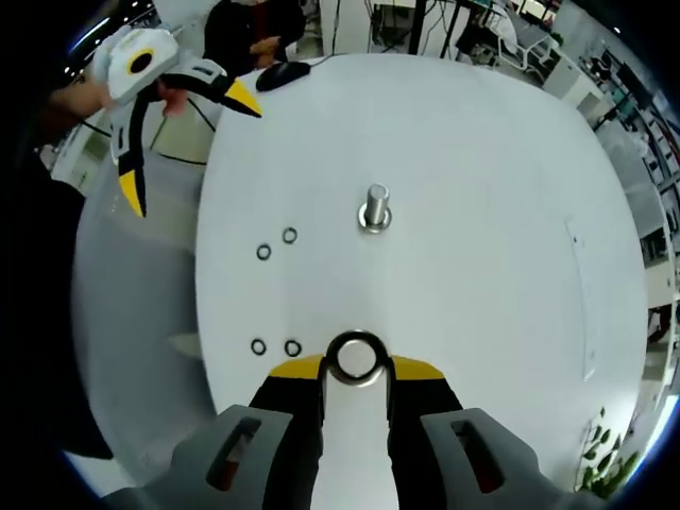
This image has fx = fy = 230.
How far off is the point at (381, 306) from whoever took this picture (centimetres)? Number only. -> 22.5
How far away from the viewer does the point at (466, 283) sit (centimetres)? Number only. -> 22.7
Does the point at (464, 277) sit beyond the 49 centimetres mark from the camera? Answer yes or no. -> no
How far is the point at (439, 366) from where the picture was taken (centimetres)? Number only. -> 20.8
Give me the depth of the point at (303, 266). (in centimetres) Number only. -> 23.7
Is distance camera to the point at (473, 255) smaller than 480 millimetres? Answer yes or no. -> yes
